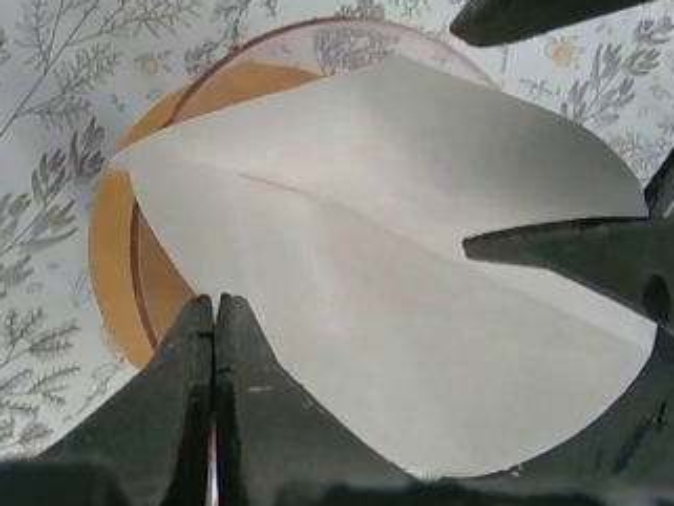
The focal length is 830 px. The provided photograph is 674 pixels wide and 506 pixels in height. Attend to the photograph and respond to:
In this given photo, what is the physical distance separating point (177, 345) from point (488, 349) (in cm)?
10.1

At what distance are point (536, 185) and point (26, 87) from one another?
278mm

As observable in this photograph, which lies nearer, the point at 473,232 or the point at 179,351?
the point at 179,351

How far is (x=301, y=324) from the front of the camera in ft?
0.583

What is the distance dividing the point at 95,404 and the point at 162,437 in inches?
12.92

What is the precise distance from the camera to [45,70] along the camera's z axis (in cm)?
38.0

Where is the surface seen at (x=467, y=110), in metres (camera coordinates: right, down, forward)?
(0.027, -0.030, 0.177)

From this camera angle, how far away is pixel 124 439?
0.079 m

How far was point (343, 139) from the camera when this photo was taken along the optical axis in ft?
0.578

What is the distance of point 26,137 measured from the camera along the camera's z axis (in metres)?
0.376

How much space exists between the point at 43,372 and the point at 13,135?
0.114 meters

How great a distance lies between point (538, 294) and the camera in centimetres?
19.9

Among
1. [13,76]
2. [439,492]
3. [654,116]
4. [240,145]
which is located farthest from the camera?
[654,116]

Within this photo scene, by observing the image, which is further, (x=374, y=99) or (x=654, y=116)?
(x=654, y=116)

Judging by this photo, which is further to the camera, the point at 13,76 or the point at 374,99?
the point at 13,76

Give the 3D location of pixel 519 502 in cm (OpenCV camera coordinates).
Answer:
(0.7, 1.0, 3.5)

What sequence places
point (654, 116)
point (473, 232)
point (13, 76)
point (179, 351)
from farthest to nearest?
point (654, 116) → point (13, 76) → point (473, 232) → point (179, 351)

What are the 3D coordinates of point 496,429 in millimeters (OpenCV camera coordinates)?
(34, 39, 190)

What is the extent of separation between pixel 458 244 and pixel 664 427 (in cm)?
36.2

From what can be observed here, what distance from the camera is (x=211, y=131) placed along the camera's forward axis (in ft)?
0.545

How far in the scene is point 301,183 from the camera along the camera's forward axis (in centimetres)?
18.0

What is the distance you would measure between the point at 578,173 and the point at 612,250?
1.68 inches

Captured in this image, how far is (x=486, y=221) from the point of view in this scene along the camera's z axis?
19.1 cm
